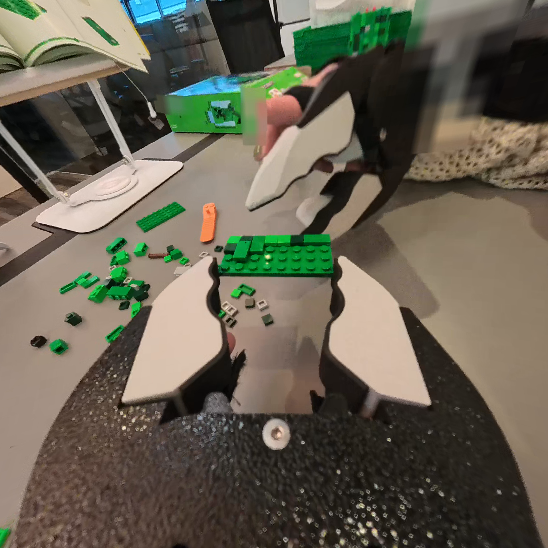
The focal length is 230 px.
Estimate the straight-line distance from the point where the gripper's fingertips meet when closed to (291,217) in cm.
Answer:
15.6

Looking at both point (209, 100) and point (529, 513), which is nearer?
point (529, 513)

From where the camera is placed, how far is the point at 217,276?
0.403 ft

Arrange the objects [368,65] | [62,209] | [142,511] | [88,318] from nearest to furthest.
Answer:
[142,511]
[368,65]
[88,318]
[62,209]

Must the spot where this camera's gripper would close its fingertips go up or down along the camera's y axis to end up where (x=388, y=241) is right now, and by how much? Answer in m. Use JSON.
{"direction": "up", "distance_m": 0.024}

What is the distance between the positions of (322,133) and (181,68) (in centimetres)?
432.1

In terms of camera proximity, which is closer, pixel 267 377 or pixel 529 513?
pixel 529 513

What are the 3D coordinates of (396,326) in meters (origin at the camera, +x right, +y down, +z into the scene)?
(0.043, 0.018, 0.081)

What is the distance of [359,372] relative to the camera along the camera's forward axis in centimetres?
6.6

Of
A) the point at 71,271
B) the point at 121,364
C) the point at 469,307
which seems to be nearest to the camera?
the point at 121,364

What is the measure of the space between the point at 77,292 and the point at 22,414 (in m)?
0.121

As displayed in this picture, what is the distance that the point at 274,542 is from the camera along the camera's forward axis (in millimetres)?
37

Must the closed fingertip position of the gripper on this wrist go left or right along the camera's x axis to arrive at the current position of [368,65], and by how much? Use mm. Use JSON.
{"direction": "right", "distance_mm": 57}

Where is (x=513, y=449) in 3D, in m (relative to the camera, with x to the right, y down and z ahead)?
(0.126, 0.092, 0.120)

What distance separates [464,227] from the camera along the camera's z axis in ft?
0.756

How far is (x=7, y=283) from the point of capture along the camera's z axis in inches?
11.07

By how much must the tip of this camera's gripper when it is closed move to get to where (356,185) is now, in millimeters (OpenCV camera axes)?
(61, -56, 27)

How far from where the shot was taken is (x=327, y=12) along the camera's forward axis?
537 millimetres

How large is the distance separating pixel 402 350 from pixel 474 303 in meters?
0.154

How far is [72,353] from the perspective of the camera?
0.658 feet

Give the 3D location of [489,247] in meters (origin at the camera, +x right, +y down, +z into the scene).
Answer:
(0.196, -0.024, 0.209)

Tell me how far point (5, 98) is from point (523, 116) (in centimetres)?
48.7

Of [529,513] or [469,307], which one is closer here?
[529,513]

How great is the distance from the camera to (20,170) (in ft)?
3.543

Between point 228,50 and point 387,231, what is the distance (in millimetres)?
1679

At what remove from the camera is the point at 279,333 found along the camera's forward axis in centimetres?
18.5

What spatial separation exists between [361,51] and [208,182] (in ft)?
1.270
